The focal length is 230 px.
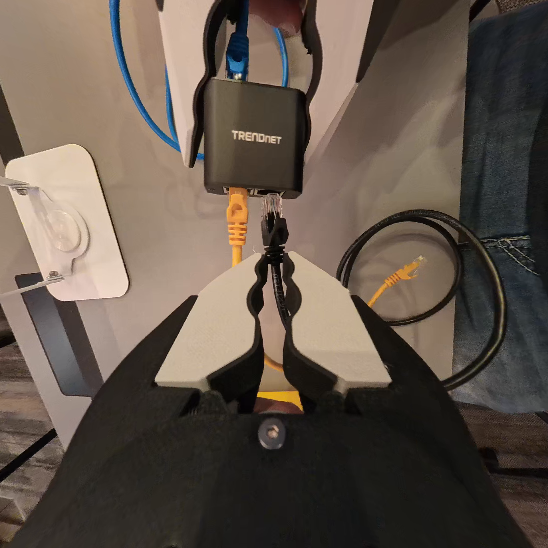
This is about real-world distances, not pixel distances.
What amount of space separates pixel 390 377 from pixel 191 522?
5.4cm

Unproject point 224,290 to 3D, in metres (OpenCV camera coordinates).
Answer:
(-0.021, 0.007, 0.096)

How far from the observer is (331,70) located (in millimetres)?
112

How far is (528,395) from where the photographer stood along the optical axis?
279mm

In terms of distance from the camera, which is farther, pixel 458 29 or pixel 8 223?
pixel 8 223

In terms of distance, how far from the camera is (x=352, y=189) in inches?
10.56

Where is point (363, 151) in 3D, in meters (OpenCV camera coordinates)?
(0.099, -0.137, 0.256)

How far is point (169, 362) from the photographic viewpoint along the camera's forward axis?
0.223ft

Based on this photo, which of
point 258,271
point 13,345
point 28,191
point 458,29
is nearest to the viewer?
point 258,271

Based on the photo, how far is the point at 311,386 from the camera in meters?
0.069

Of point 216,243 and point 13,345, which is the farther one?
point 13,345

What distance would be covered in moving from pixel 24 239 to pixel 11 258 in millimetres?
55

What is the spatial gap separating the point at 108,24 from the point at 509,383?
2.149ft

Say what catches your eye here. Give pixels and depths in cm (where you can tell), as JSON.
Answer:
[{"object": "small black switch", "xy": [255, 139], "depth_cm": 11.7}, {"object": "black cord", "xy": [273, 225]}, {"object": "yellow cord", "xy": [237, 216]}]

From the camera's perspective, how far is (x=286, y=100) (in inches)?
4.61

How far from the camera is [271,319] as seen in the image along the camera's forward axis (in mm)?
332

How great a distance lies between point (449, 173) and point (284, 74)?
0.206m

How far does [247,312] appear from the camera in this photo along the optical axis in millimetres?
85
